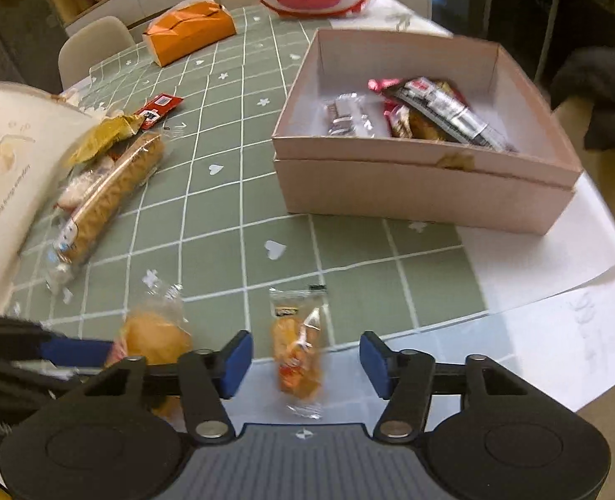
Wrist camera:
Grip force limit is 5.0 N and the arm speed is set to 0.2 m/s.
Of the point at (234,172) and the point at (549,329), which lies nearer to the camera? Should be the point at (549,329).
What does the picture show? A black gripper is over a checked tabletop with wrapped snacks and an open pink box.
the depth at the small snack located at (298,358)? That's 6.2 inches.
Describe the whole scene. A table with a green and white checked cover holds several wrapped snacks and an open pink box with a few packets inside. A small clear packet with orange contents lies between the black gripper's fingers, and more packages are on the left. An orange package and part of a red object are at the far end.
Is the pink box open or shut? Open at the top
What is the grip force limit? The grip force limit is 5.0 N.
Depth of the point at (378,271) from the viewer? It's 7.7 inches away.
